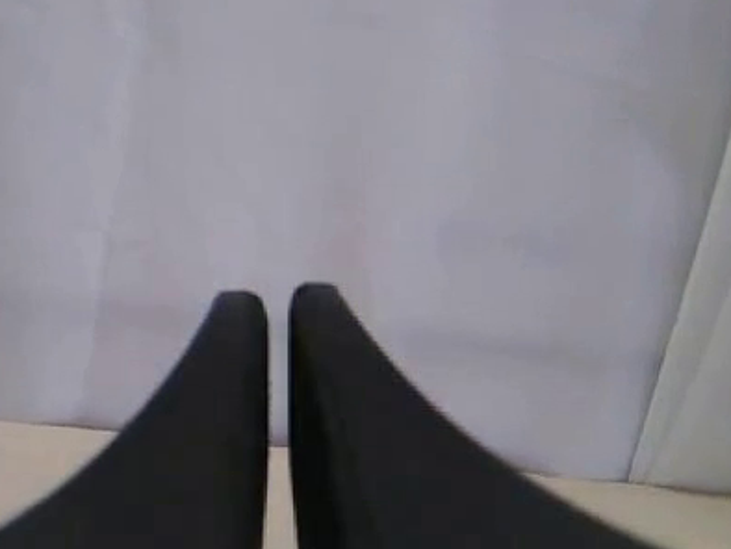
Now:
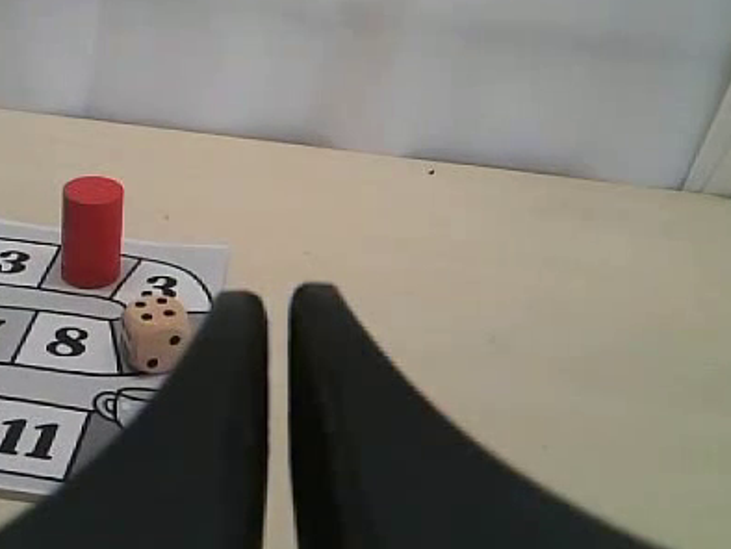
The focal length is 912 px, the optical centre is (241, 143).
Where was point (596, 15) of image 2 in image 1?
[530, 329]
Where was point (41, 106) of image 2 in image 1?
[40, 416]
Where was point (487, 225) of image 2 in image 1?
hidden
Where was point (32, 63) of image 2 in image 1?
[32, 378]
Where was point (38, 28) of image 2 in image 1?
[38, 348]
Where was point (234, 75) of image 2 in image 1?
hidden
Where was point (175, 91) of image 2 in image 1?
hidden
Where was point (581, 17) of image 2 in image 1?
[517, 330]
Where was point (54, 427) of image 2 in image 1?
out of view
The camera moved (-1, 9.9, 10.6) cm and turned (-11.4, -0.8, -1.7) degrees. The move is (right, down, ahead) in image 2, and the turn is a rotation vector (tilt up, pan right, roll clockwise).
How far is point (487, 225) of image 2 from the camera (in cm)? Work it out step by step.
Same point in image 1: hidden, so can't triangulate
Depth by eye ≈ 63.7 cm
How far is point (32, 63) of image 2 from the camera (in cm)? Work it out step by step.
Same point in image 1: (32, 378)
Lens distortion: small
Without the rotation = (32, 378) rotated by (11.4, 0.8, 1.7) degrees = (47, 185)
Shift in y = 185 − 63 = 122 px
Pixels from centre = 185 − 143 = 42 px
Depth = (focal length × move down − pixels from centre × move ahead) / shift = (912 × 9.9 − 42 × 10.6) / 122 = (9028.8 − 445.2) / 122 = 8583.6 / 122 = 70.4 cm
